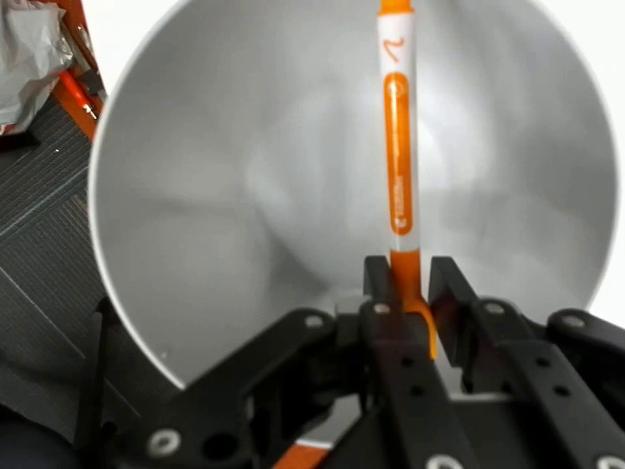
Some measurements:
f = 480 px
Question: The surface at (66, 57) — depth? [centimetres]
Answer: 85.5 cm.

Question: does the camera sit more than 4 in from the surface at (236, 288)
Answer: Yes.

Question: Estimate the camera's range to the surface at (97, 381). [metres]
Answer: 0.943 m.

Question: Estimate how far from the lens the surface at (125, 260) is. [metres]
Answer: 0.160 m.

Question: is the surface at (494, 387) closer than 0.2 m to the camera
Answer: Yes.

